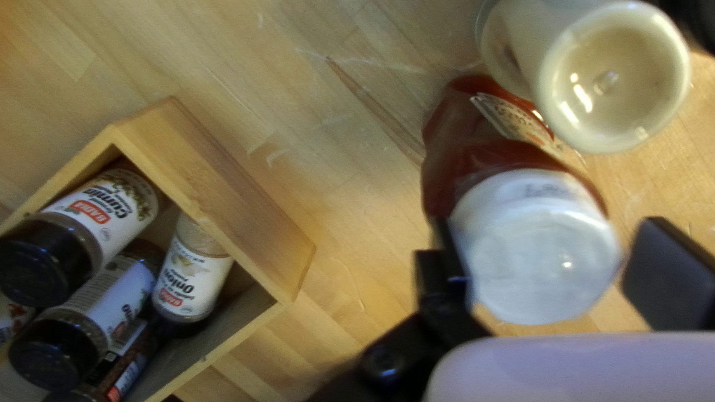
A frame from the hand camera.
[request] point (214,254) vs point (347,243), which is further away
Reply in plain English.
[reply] I think point (347,243).
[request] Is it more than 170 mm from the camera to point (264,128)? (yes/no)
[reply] yes
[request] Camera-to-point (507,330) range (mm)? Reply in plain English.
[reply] Point (507,330) sits about 344 mm away.
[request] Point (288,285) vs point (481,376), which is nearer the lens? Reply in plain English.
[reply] Point (481,376) is the nearer one.
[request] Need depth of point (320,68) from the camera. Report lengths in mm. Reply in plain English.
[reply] Maybe 269 mm.
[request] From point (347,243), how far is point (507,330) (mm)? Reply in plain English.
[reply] That's roughly 148 mm.
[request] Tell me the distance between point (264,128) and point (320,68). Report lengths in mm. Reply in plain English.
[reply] About 57 mm.
